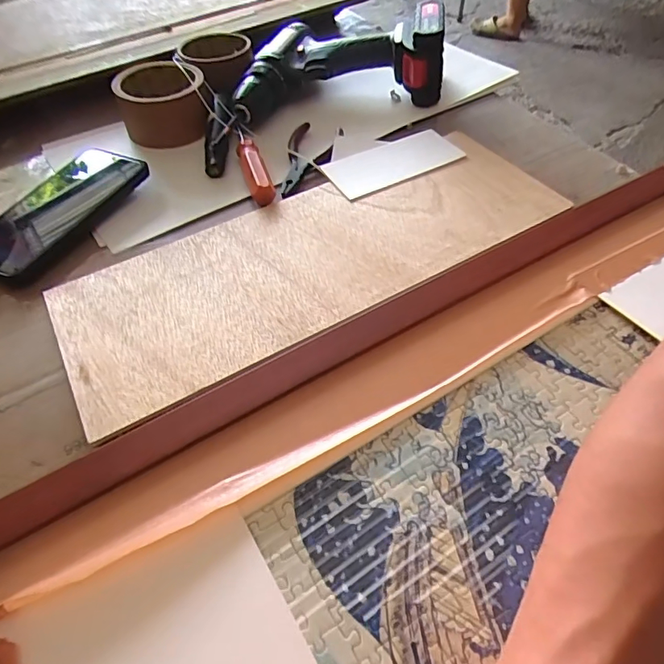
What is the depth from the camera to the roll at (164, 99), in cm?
51.0
